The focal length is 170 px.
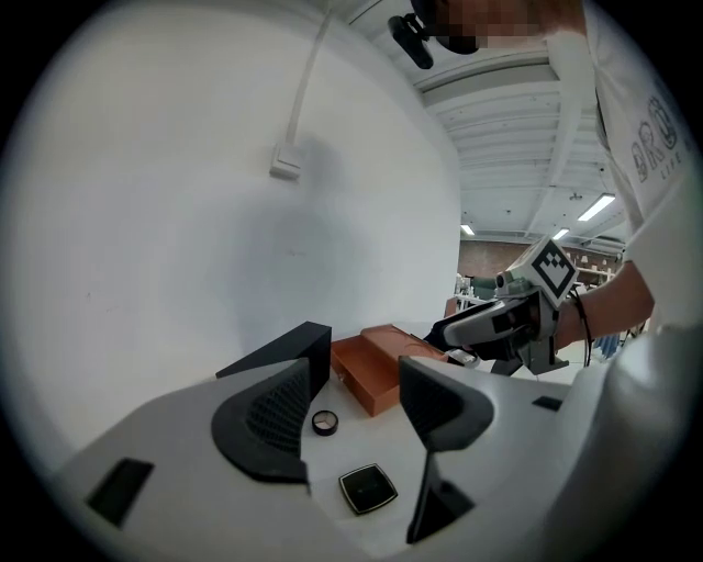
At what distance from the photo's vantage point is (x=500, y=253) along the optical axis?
3.92 meters

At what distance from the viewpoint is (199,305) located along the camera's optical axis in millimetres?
316

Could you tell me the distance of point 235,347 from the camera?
0.38 m

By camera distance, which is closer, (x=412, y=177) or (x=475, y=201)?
(x=412, y=177)

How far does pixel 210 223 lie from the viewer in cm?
31.3

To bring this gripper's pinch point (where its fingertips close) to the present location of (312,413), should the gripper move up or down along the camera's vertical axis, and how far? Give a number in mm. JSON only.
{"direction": "down", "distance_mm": 220}

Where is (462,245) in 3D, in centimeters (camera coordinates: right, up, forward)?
(353.5, 105.9, 464.9)

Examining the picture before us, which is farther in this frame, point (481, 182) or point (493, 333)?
point (481, 182)

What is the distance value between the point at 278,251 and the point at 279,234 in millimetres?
50

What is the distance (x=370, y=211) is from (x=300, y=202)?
1.022 feet

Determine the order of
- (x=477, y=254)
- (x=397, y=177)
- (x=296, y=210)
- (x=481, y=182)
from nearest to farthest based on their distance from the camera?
(x=296, y=210) → (x=397, y=177) → (x=481, y=182) → (x=477, y=254)

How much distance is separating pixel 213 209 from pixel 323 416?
518mm

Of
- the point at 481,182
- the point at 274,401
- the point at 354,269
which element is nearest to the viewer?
the point at 274,401

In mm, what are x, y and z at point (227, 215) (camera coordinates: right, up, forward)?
(-307, 155, 338)

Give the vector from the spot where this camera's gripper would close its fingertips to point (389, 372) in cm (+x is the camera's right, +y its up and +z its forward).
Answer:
(9.1, -19.9, 29.0)

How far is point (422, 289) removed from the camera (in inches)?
42.77

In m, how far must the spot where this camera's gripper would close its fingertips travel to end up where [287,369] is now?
0.05

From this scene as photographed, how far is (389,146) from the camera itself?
0.69 metres

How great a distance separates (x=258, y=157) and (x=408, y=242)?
2.571ft

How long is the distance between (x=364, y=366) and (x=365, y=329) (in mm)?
124

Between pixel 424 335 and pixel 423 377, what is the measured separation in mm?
731

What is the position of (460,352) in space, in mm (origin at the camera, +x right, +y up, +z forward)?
(364, -251, 468)

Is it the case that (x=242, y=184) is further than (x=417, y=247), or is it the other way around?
(x=417, y=247)

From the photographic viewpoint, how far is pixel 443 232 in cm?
125.3

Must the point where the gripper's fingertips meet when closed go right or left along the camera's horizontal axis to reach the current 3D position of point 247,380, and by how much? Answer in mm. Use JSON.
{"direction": "left", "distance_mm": 56}

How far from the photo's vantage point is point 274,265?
43.7 centimetres

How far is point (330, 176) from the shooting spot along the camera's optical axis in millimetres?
512
